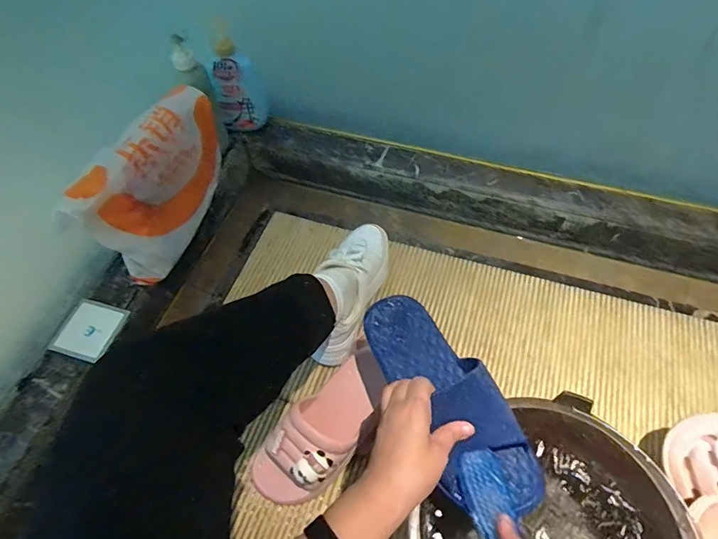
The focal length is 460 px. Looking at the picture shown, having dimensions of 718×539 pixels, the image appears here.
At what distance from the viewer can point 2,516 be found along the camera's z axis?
579 mm

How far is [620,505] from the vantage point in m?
0.52

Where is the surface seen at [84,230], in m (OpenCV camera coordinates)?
(-0.377, -0.053, 0.636)

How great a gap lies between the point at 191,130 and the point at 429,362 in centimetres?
48.7

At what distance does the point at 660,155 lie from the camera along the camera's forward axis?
0.78 metres

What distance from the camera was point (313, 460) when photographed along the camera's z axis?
587 mm

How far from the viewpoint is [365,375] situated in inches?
25.57

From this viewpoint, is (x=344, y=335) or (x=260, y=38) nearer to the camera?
(x=344, y=335)

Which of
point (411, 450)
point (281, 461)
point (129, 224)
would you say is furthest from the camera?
point (129, 224)

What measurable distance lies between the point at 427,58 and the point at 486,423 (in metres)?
0.70

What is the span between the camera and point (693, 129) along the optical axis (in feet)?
2.42

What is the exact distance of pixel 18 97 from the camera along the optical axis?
0.45 meters

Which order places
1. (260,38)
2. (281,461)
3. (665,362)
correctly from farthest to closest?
(260,38), (665,362), (281,461)

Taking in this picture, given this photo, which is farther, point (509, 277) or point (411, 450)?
point (509, 277)

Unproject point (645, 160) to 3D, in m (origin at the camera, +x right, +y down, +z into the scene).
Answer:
(0.491, -0.187, 0.791)

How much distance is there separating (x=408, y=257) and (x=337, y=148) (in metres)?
0.27

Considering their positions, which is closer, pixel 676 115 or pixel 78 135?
pixel 78 135

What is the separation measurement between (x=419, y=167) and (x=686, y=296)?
533 mm

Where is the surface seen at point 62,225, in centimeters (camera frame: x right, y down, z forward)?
(-39.3, -5.8, 61.3)

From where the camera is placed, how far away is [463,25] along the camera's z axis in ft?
2.68

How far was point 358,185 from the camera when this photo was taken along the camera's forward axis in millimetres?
931

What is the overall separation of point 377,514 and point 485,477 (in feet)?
0.45

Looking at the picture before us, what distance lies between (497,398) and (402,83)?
0.69 metres
